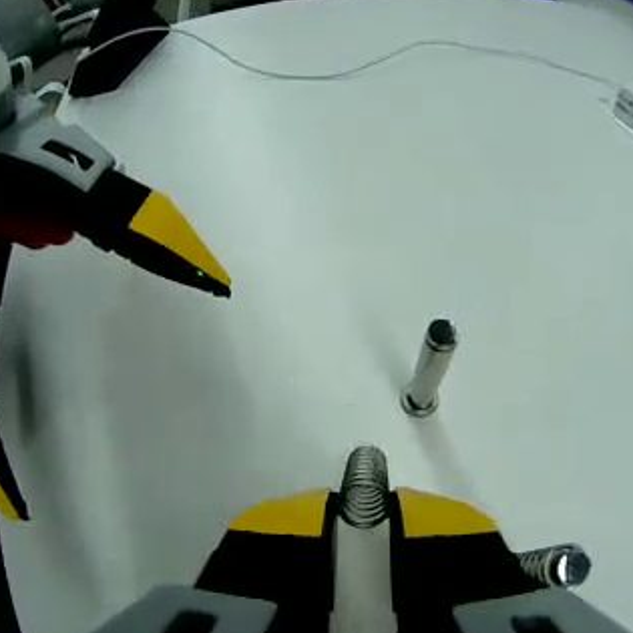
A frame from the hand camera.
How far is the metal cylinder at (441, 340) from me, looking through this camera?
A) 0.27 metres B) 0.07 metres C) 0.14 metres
C
